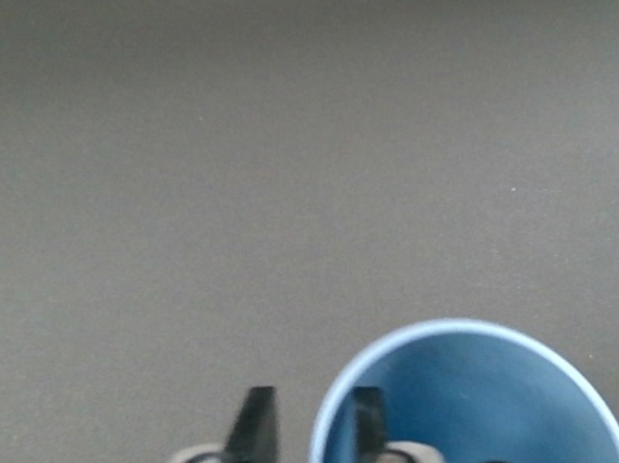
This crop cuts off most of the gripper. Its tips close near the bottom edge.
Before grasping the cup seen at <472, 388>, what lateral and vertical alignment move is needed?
4.9cm to the right, 0.8cm up
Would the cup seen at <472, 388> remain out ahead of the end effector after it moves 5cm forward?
No
